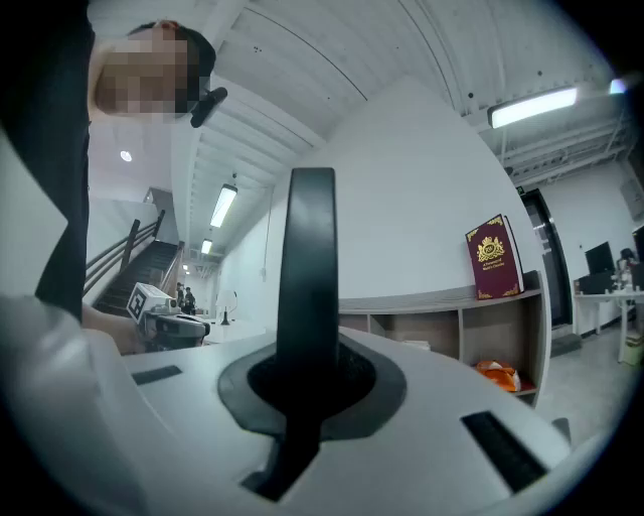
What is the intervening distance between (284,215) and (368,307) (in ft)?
4.19

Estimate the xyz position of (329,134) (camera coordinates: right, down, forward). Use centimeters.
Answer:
(9.4, -116.8, 127.9)

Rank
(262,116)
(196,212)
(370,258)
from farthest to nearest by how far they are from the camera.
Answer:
(196,212) > (262,116) > (370,258)

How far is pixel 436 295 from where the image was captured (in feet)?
1.54

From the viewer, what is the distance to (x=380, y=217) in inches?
28.66

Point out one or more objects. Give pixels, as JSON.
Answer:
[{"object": "red book", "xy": [494, 256]}]

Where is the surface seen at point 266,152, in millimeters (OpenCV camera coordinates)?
(-636, -1179, 1548)

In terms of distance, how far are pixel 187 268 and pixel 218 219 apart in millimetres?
2924

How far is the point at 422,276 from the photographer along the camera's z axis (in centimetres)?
53.3

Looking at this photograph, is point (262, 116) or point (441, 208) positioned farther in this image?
point (262, 116)

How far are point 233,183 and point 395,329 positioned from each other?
252.0 centimetres

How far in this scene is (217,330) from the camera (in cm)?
106.6

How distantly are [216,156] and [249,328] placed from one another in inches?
79.73

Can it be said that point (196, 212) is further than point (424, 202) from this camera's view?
Yes

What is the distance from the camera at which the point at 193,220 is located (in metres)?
2.77

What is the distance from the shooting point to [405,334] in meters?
0.53

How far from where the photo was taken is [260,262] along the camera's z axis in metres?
1.81

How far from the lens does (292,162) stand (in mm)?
1718
